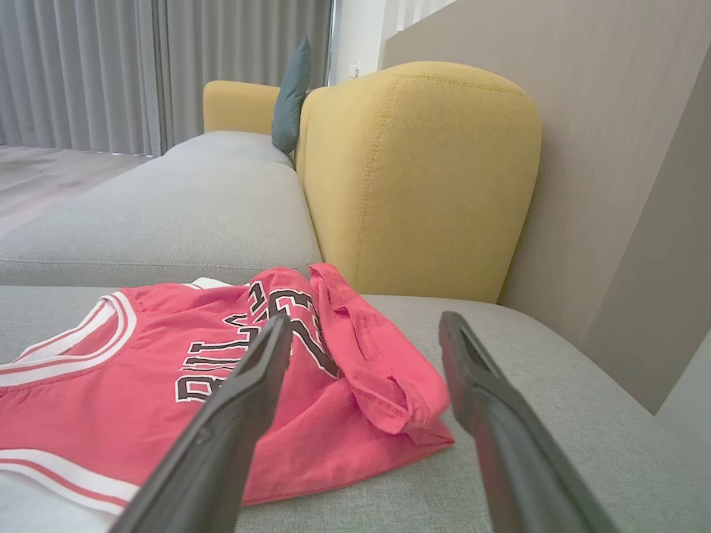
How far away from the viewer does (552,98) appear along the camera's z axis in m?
0.607

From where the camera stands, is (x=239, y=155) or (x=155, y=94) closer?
(x=239, y=155)

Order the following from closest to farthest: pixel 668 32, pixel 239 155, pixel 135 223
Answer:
1. pixel 668 32
2. pixel 135 223
3. pixel 239 155

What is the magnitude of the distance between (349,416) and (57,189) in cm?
255.1

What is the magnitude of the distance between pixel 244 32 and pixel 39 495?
3.772 m

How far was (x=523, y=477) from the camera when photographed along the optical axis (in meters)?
0.058

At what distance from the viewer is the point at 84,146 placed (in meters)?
3.280

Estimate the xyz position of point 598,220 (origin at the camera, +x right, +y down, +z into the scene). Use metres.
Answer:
(0.334, -0.063, 0.499)

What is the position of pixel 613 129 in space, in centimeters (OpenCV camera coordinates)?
(34.3, -18.2, 48.7)

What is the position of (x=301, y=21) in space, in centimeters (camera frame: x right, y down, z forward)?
(-45.8, -209.3, 325.8)

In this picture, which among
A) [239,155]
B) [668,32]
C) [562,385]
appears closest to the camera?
[562,385]

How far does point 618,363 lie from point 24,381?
27.59 inches

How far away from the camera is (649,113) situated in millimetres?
439

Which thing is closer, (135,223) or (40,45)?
(135,223)

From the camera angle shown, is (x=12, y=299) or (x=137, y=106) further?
(x=137, y=106)

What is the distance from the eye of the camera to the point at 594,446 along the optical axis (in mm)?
279

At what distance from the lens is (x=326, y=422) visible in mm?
237

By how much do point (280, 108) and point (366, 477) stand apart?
182.2 cm

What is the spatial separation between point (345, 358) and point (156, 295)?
232 millimetres

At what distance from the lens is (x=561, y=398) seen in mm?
332

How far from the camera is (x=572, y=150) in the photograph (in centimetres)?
55.5

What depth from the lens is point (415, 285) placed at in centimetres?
60.9

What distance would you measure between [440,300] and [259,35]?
350.9 centimetres
